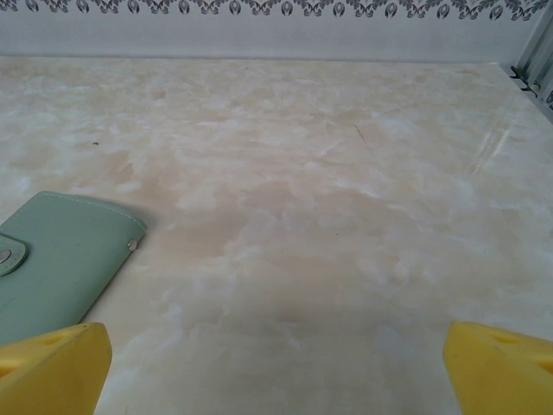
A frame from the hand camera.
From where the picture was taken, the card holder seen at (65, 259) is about 7 inches away.
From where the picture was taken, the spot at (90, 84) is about 14 inches away.
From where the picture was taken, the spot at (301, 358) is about 7 inches away.
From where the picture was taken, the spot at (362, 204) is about 9 inches away.
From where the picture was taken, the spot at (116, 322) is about 7 inches away.
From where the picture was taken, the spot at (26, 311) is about 7 inches away.
